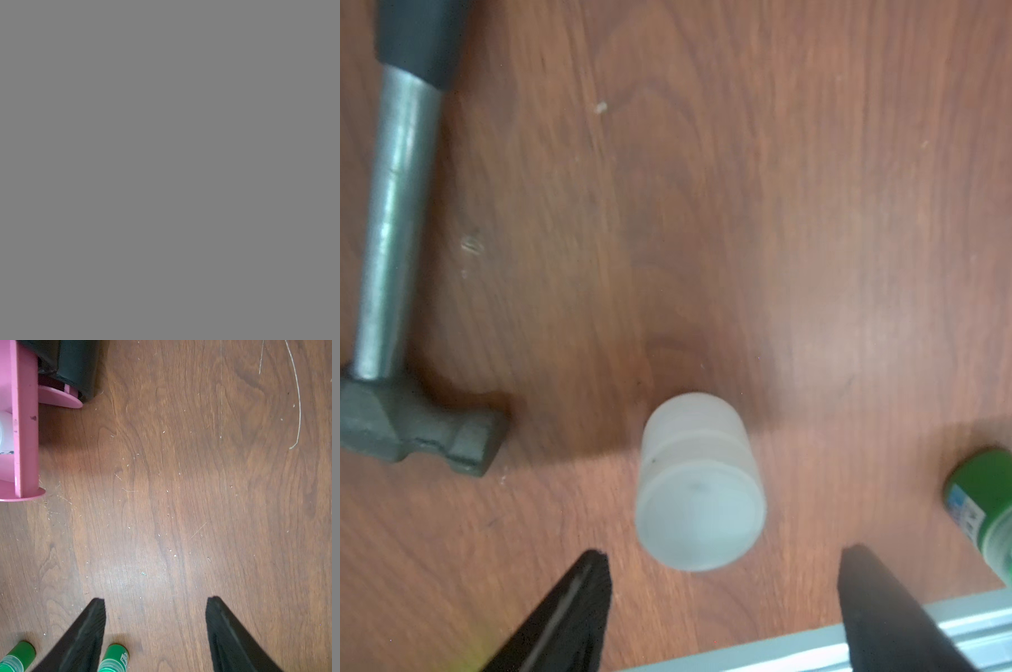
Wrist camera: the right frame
To line the gripper up with the white paint can located at (x=699, y=494), it needs to move 0.7cm left.
The side-to-side move that centers the gripper on the hammer located at (x=391, y=233) is 7.2cm left.
In the eye-in-hand camera, the up/down gap between the gripper's aim and the white paint can located at (x=699, y=494) is 1.8cm up.
In the gripper's forward direction, the gap from the tips to the hammer located at (x=391, y=233) measures 1.9cm.
